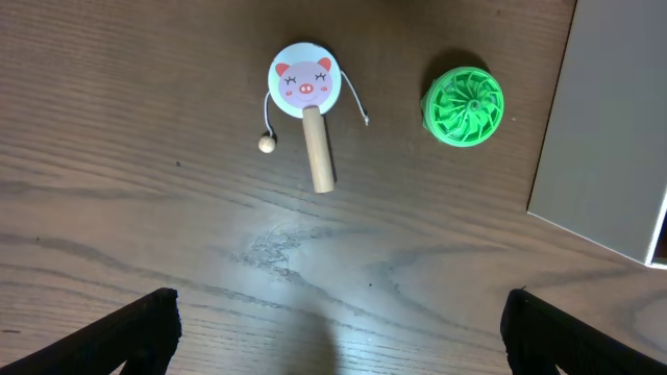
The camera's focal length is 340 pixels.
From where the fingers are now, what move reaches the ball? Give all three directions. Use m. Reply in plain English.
Head 0.083 m right, 0.025 m up and 0.147 m forward.
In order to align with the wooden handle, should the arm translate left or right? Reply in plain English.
For the wooden handle, it's left.
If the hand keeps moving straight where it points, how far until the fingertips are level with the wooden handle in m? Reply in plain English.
That'd be 0.150 m.
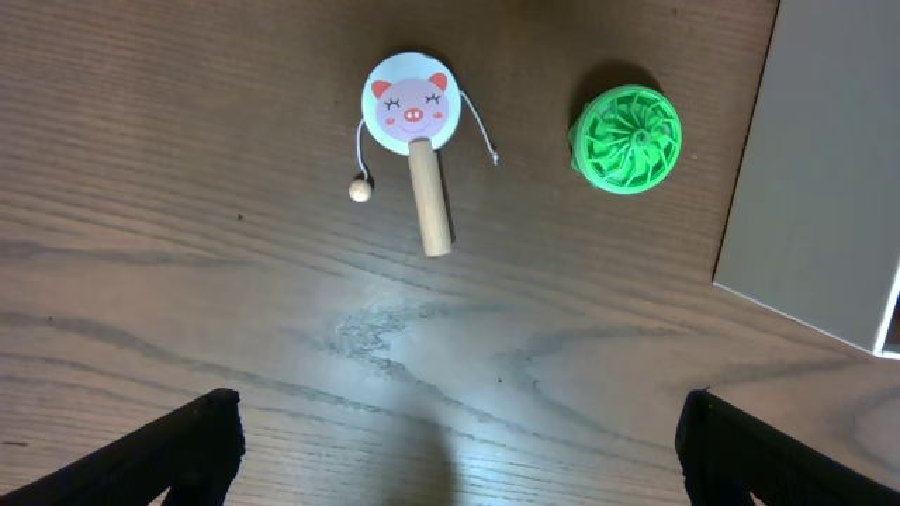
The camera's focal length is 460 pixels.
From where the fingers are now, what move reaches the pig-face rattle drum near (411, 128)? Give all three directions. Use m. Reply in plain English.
Head 0.021 m left, 0.028 m up and 0.163 m forward.
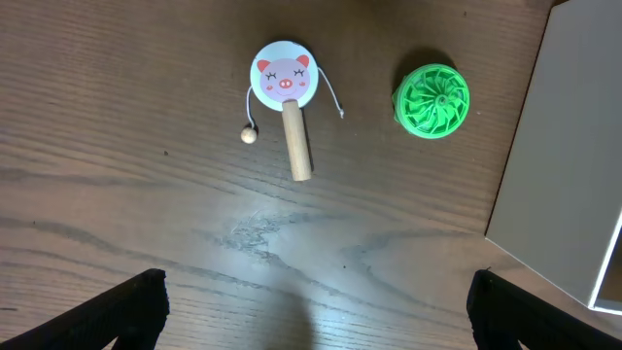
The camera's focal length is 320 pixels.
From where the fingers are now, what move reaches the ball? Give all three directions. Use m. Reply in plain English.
Head 0.083 m right, 0.022 m up and 0.147 m forward.
